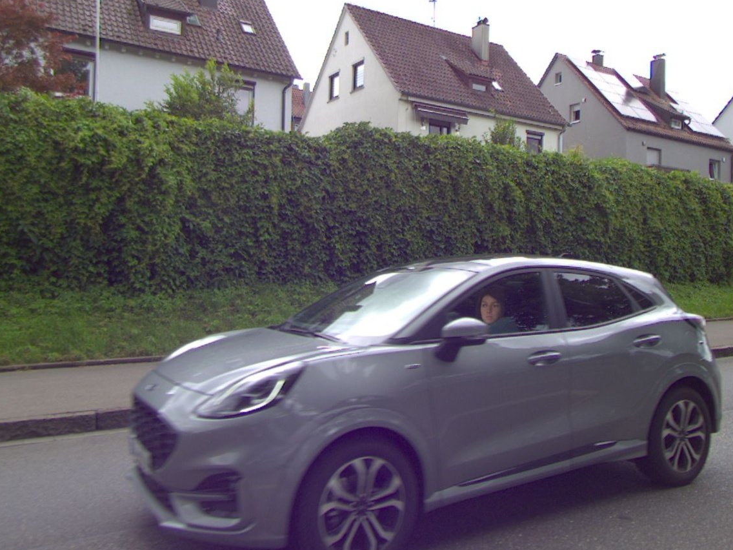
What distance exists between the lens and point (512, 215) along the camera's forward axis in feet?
48.3

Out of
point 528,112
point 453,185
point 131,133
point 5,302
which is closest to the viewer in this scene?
point 5,302

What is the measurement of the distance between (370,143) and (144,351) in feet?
20.9

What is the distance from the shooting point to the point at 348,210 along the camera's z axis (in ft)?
40.8

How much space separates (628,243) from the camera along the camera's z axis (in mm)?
16760

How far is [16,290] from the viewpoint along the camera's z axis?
9163mm

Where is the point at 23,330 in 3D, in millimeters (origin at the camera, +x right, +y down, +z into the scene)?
(-4490, 691, 8177)

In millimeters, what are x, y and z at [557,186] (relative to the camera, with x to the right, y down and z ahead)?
(4591, -2053, 15418)

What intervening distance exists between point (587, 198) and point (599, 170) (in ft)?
3.22

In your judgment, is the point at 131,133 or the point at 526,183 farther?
the point at 526,183

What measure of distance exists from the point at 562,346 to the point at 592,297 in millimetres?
717

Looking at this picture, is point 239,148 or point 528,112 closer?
point 239,148

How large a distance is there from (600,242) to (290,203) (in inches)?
334

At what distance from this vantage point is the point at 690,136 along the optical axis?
37.5 m

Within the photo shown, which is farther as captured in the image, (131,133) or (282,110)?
(282,110)

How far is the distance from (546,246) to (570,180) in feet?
5.71

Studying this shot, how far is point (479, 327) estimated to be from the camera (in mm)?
3705

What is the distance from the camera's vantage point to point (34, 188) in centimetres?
943

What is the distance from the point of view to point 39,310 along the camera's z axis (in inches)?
347

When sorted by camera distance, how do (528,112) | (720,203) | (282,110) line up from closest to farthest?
(720,203)
(282,110)
(528,112)

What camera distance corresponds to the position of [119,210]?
9.92m

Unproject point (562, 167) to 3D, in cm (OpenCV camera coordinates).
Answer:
(474, -252, 1551)

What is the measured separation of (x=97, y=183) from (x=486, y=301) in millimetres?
6940
